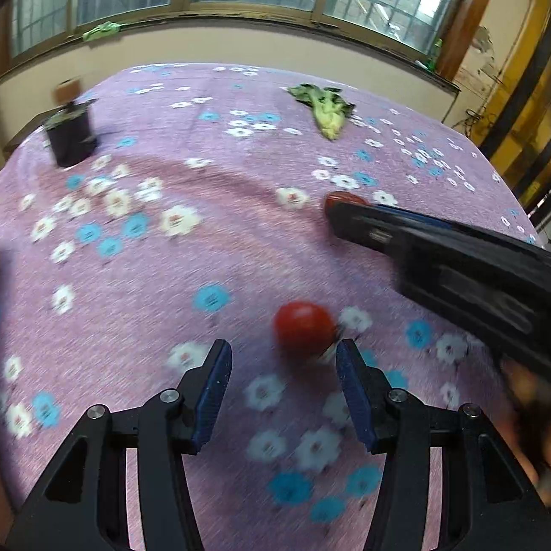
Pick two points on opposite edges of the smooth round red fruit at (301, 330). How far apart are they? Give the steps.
Physical size: about 3.4 cm
Edges: (273, 330), (337, 330)
Size in pixels = 337 - 273 = 64 px
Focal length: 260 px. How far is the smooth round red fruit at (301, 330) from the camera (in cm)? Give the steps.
Distance from the camera = focal length * physical size / size in pixels = 260 * 3.4 / 64 = 13.8 cm
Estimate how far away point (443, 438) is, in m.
0.061
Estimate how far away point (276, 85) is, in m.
0.369
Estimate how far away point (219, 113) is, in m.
0.275
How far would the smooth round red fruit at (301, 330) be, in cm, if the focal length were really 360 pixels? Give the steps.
Distance from the camera = focal length * physical size / size in pixels = 360 * 3.4 / 64 = 19.1 cm
